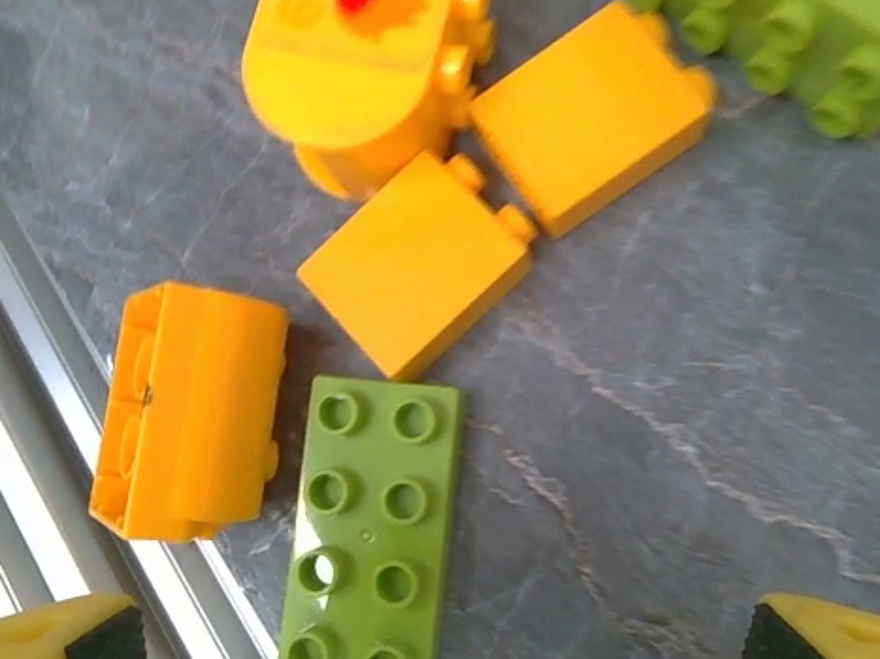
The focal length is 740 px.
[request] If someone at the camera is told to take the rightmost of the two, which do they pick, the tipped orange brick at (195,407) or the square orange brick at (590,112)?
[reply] the square orange brick
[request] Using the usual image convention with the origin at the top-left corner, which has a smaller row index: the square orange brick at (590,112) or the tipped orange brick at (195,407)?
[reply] the square orange brick
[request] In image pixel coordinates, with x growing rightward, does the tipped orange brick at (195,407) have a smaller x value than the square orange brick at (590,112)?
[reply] yes
